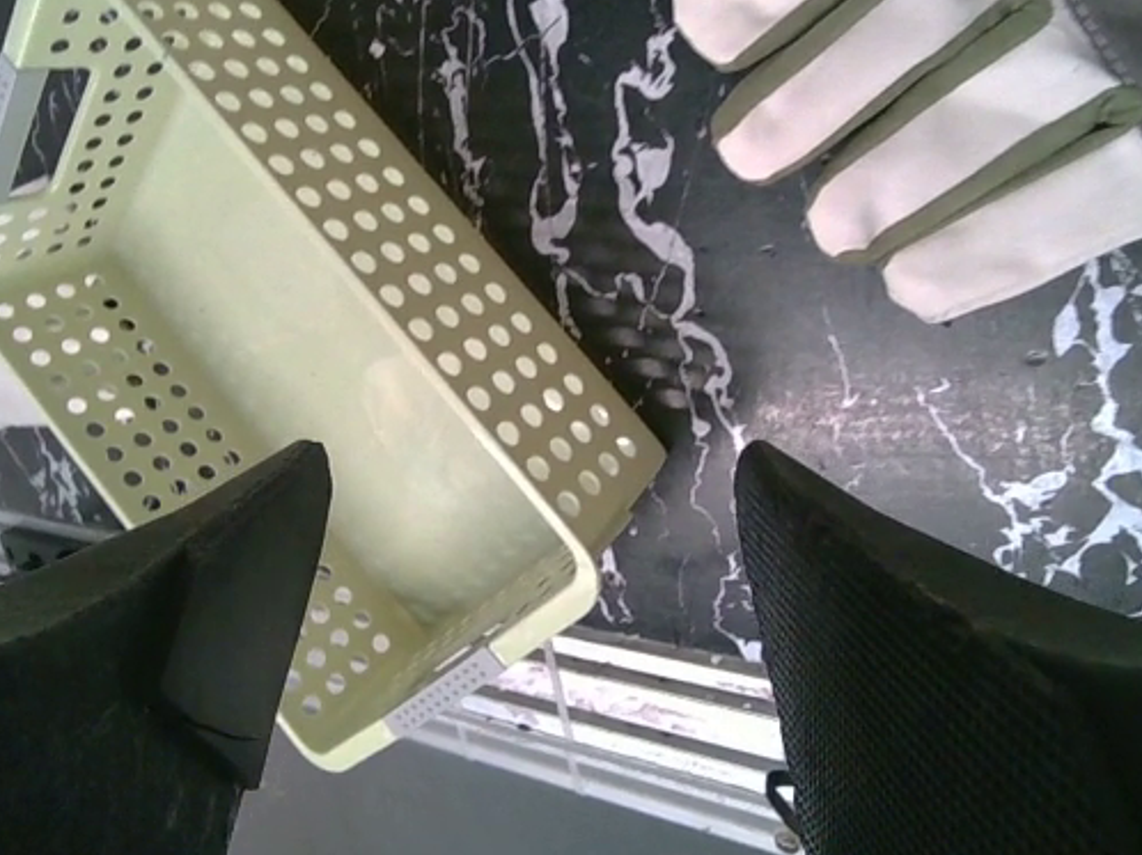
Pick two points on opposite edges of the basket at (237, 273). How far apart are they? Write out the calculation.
Physical size ≈ 29.5 cm
Edge pixels: (17, 2), (523, 653)
Size in the image = √((523 - 17)² + (653 - 2)²) = 825 px
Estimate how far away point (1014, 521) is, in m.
0.288
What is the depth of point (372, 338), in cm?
40.3
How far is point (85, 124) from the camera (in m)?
0.387
